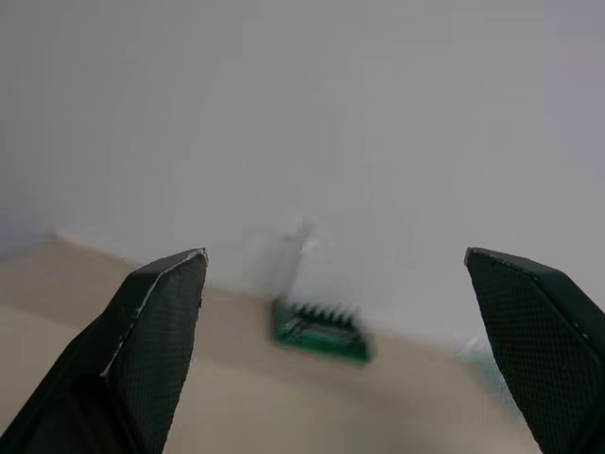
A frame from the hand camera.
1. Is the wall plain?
Yes, it's plain.
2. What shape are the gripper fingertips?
Tapered wedges
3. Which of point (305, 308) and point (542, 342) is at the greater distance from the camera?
point (305, 308)
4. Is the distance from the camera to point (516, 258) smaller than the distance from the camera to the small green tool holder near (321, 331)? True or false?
true
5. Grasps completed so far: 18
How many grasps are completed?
18 grasps have been completed so far.
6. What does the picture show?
Two dark gripper fingers frame a blurry green item with a row of dark teeth or slots, resting on a beige surface in front of a pale grey wall, with a pale, partly hidden item at the right.
